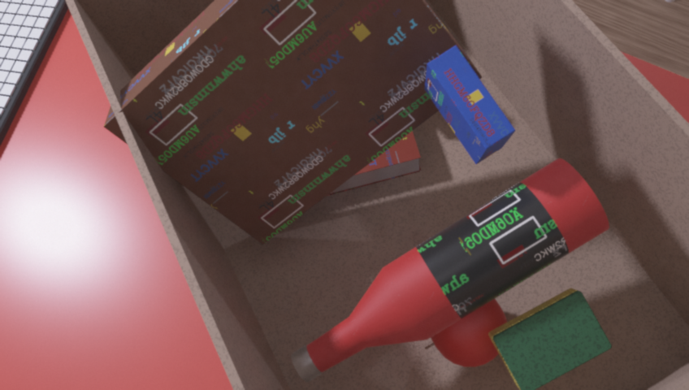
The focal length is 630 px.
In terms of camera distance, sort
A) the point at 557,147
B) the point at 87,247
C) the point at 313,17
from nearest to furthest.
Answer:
1. the point at 313,17
2. the point at 557,147
3. the point at 87,247

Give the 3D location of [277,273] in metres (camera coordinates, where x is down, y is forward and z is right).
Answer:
(0.089, 0.711, -0.076)

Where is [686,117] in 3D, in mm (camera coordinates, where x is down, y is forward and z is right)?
(-90, 726, 397)

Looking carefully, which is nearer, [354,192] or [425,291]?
[425,291]

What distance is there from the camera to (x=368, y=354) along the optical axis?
661 mm

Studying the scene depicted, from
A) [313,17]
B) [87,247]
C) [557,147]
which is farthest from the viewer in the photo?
[87,247]

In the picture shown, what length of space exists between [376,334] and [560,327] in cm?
16.3

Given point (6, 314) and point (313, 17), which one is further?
point (6, 314)

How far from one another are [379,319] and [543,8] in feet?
1.06

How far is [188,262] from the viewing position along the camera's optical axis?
494mm

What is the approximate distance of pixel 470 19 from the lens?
74.7cm

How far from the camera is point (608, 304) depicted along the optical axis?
650 mm

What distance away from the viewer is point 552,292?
2.173ft

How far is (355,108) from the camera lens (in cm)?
59.3

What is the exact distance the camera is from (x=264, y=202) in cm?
64.5

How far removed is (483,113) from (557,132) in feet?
0.72

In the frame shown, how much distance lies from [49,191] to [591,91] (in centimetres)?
64.9

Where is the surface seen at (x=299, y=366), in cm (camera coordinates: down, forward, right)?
(15.6, 56.8, -4.1)

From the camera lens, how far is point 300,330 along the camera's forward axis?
0.68 meters

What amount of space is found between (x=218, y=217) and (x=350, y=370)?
0.24 m

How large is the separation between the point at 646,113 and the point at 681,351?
0.855ft

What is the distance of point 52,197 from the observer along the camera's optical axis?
2.611 ft
